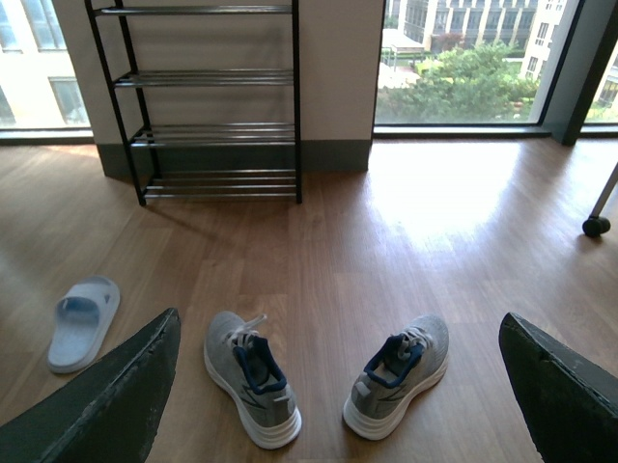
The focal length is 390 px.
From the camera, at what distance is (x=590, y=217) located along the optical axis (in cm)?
105.2

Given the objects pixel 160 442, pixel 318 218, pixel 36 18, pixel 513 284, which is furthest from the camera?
pixel 36 18

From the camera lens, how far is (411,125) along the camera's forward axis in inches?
68.80

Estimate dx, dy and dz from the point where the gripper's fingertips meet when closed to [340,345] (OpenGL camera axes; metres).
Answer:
(0.051, -0.186, -0.630)

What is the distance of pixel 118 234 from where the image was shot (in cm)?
104.8

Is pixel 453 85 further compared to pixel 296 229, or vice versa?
pixel 453 85

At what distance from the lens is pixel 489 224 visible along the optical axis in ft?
3.58

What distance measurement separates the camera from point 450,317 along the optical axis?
30.93 inches

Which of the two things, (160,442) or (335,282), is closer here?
(160,442)

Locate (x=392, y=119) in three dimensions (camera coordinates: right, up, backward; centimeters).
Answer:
(37.9, 53.5, -175.2)

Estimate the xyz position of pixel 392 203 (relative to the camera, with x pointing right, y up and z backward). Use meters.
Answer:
(0.260, 0.103, -1.203)

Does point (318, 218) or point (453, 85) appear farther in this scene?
point (453, 85)

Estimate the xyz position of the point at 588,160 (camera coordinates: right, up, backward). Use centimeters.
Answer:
(109.9, 29.8, -149.8)

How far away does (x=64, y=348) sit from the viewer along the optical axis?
69.2cm

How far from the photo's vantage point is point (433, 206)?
1.18 meters

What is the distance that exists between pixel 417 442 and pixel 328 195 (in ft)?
2.66

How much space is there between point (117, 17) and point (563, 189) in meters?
1.50

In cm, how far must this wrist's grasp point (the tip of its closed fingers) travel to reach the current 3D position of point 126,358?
5.1

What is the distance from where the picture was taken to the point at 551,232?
105.1 centimetres

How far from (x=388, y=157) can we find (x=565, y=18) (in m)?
0.92

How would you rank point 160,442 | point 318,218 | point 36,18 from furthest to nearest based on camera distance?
point 36,18 → point 318,218 → point 160,442

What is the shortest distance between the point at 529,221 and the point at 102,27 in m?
1.36

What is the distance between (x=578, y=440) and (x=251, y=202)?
1.17 m

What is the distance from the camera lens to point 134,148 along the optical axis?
1.29 metres

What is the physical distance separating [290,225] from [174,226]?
0.33 meters

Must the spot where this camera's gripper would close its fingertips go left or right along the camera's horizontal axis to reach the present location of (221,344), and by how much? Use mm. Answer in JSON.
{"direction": "left", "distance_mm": 151}

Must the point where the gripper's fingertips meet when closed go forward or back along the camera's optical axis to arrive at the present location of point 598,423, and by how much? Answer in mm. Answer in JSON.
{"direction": "back", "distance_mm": 32}
